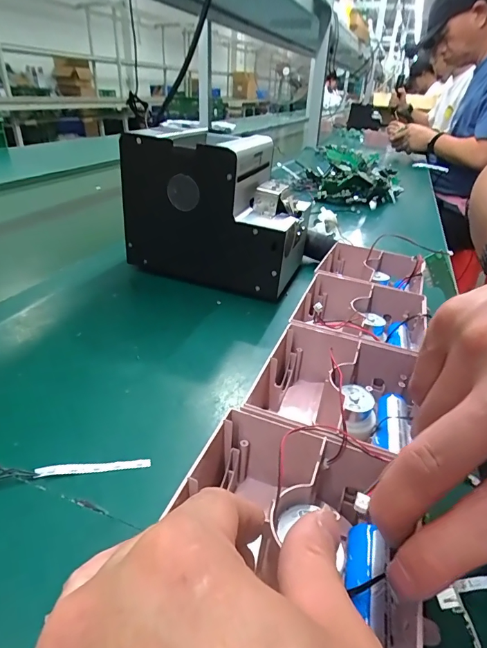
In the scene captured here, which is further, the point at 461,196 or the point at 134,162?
the point at 461,196

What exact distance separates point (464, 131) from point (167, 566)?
154.0 cm

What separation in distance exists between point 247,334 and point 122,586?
289mm

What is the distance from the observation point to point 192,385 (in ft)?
1.004

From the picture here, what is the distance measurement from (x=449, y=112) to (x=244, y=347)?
6.951 ft

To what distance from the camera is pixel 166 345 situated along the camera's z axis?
348mm

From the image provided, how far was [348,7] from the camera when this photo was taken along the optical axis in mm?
1935

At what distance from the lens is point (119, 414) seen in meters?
0.274

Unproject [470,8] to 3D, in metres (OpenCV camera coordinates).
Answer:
(0.660, -0.920, 1.168)

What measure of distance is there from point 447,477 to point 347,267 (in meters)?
0.360

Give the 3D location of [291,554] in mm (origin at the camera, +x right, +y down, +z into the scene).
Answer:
(16, 77, 133)

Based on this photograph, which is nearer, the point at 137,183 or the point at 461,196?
the point at 137,183

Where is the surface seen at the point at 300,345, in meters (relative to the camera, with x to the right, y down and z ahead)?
(0.042, 0.016, 0.298)

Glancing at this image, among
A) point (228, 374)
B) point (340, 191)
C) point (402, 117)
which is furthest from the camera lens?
point (402, 117)

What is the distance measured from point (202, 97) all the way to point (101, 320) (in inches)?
60.09

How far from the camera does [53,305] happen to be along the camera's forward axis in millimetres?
386

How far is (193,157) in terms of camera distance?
1.229 feet

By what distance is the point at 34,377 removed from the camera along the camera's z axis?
298mm

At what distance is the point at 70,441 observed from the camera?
9.76 inches

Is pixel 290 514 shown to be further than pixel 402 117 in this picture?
No

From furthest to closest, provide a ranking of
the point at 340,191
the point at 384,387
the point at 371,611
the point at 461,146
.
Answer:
1. the point at 461,146
2. the point at 340,191
3. the point at 384,387
4. the point at 371,611

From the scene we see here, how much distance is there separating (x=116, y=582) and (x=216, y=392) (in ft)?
0.688

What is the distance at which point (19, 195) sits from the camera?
82.2cm
